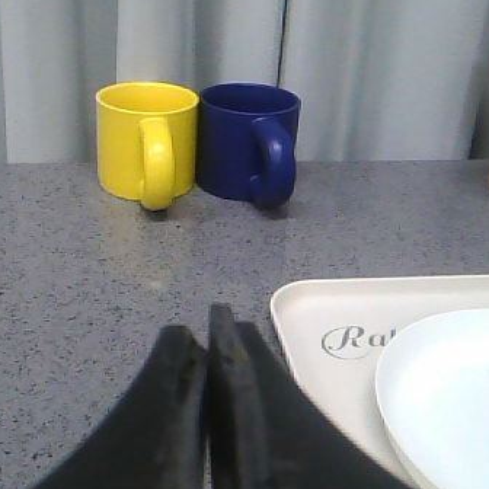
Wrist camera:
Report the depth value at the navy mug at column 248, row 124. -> Roughly 58.1 cm from the viewpoint.
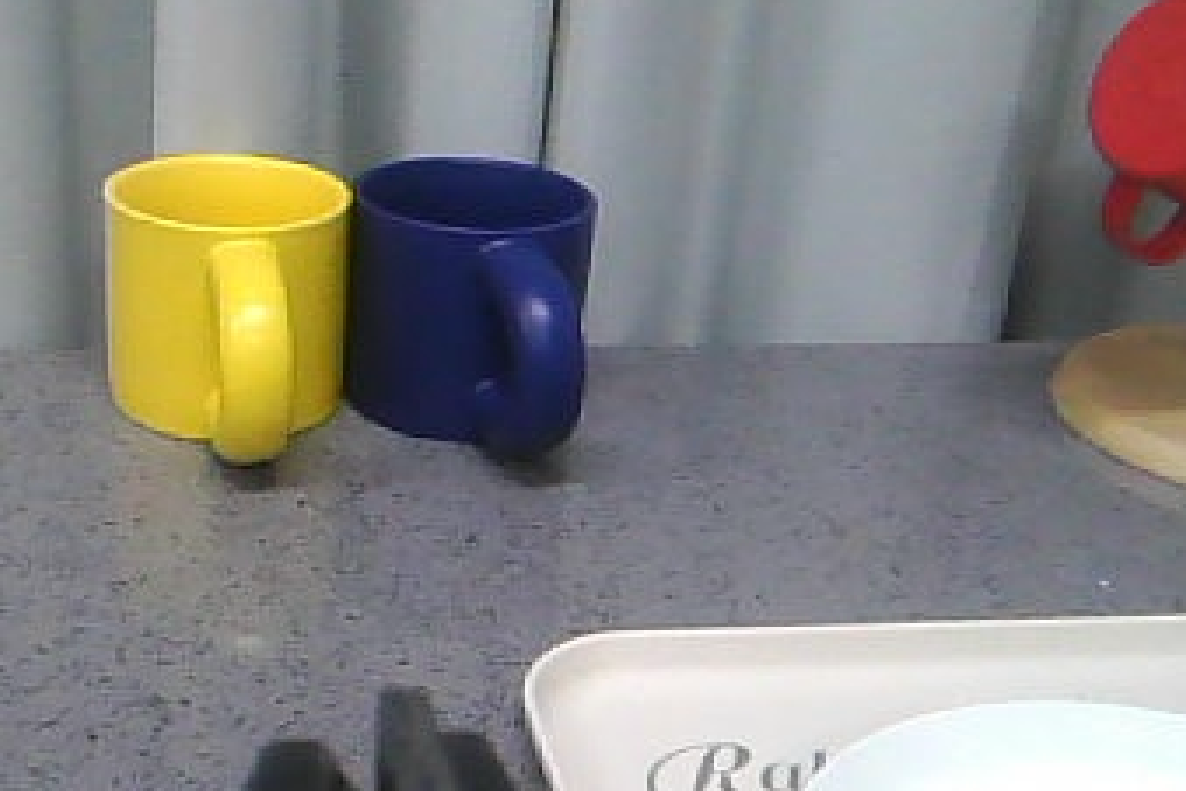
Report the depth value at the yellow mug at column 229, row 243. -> Roughly 57.4 cm from the viewpoint.
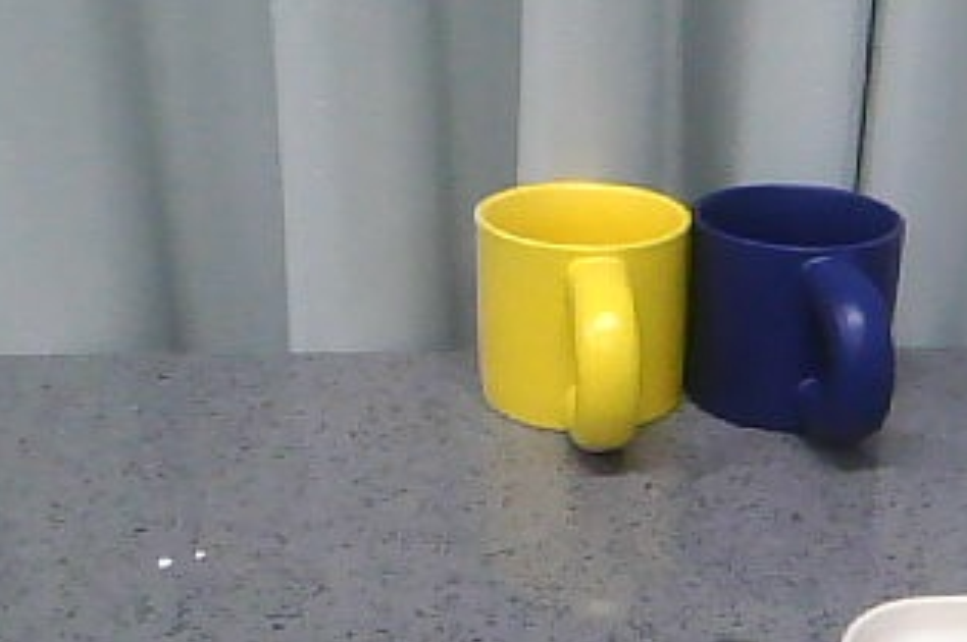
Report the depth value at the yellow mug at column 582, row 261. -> Roughly 57.6 cm from the viewpoint.
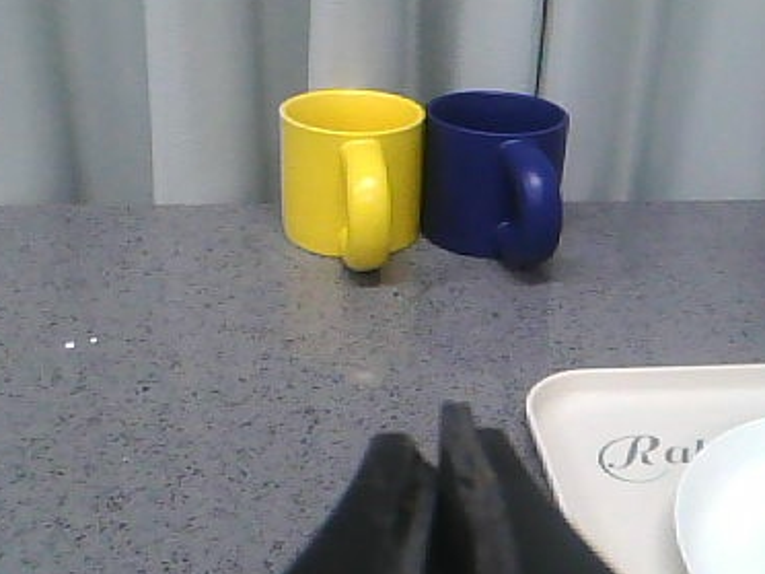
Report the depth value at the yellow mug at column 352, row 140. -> Roughly 57.5 cm from the viewpoint.
